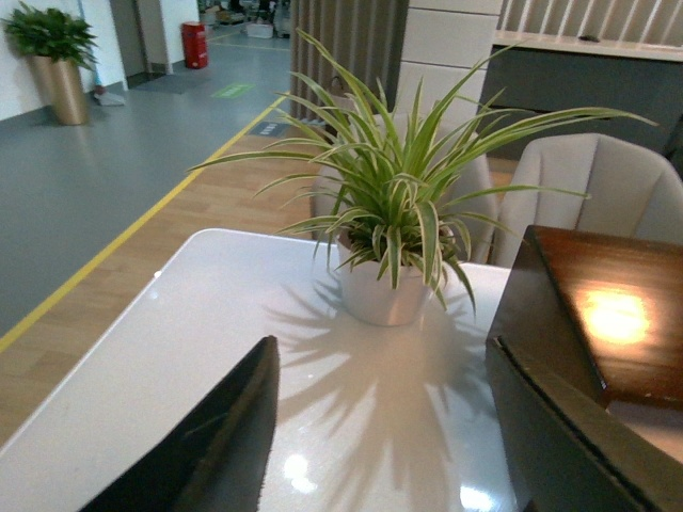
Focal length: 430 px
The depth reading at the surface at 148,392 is 20.9 inches.
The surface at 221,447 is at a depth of 2.6 inches.
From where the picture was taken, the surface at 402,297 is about 24.0 inches away.
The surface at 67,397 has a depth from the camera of 20.3 inches.
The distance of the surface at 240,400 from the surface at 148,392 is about 20.7 inches.
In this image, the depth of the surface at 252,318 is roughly 25.9 inches.
